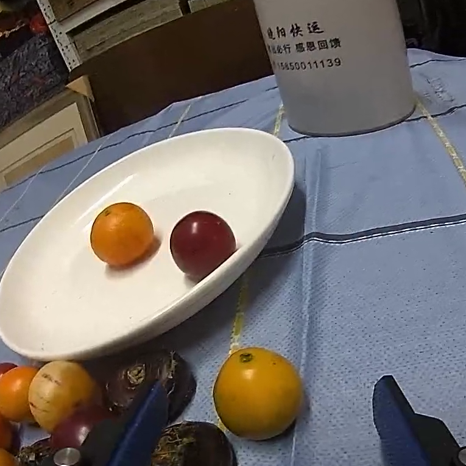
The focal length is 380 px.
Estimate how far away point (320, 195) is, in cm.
26.6
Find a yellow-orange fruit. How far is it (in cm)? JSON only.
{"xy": [257, 393], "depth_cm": 13.6}
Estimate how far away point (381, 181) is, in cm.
26.0
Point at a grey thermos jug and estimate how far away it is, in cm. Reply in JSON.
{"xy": [331, 6], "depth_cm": 24.5}
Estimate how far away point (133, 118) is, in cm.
108.7
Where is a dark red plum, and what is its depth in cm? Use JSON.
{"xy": [203, 242], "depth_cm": 20.3}
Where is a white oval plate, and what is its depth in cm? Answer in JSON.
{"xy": [75, 323], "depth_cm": 23.5}
